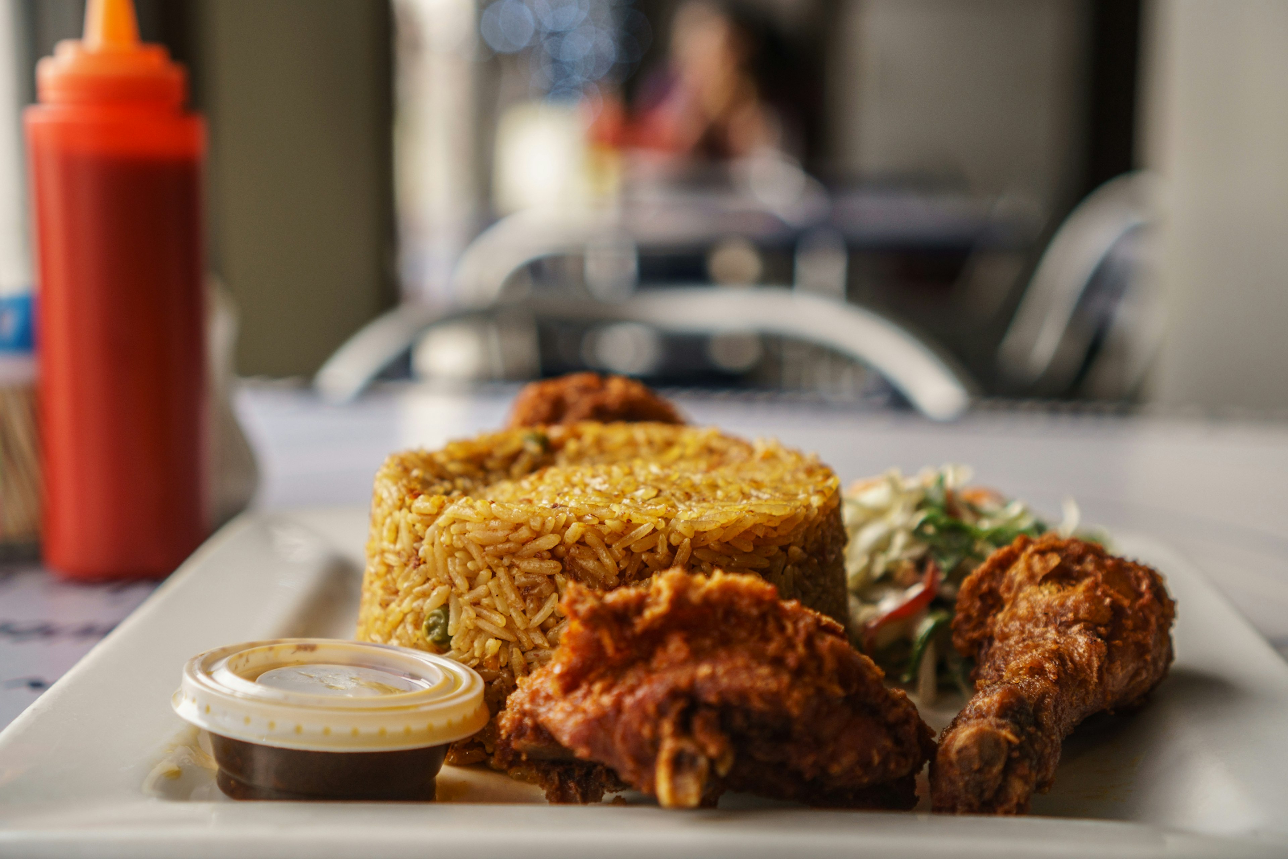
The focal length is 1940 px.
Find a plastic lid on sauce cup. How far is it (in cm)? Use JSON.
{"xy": [330, 696], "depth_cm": 41.8}
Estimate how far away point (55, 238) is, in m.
0.585
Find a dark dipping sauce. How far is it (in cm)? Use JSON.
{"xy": [326, 771], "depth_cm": 40.5}
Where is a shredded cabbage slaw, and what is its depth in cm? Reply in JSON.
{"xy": [924, 566], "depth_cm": 59.3}
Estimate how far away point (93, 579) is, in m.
0.602
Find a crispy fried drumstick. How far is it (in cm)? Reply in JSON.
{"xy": [714, 701], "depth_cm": 38.6}
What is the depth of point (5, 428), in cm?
60.7
